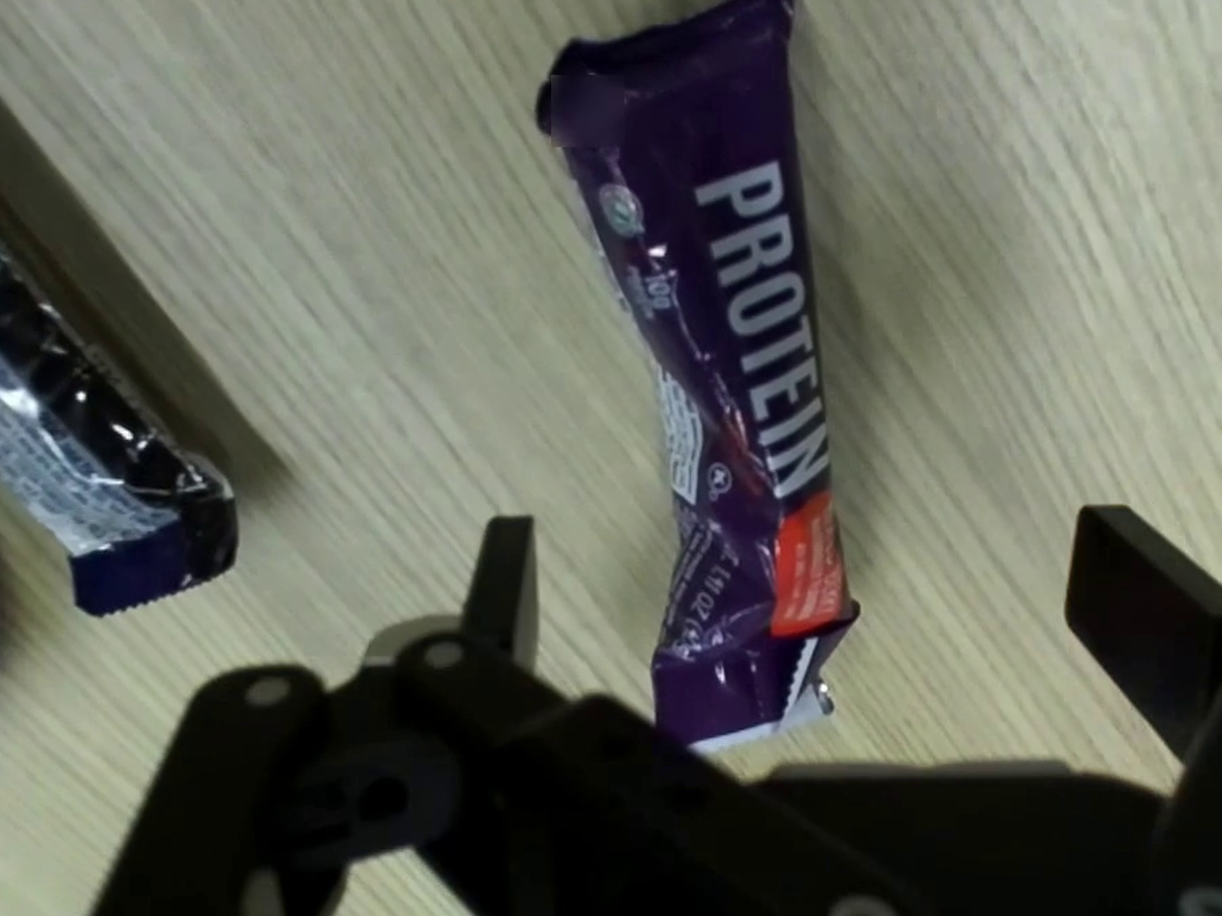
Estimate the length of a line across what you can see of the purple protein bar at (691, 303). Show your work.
Actual size ≈ 13.4 cm
Endpoints: (664, 25), (734, 745)
Size in pixels = √((734 - 664)² + (745 - 25)²) = 723 px
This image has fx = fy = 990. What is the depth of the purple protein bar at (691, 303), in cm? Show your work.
Depth = focal length × actual size / size in pixels = 990 × 13.4 / 723 = 18.3 cm
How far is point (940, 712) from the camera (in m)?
0.24
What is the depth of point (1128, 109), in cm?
17.3
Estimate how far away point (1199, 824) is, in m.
0.08
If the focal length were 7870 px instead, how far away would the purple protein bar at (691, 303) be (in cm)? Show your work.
Depth = focal length × actual size / size in pixels = 7870 × 13.4 / 723 = 145.9 cm
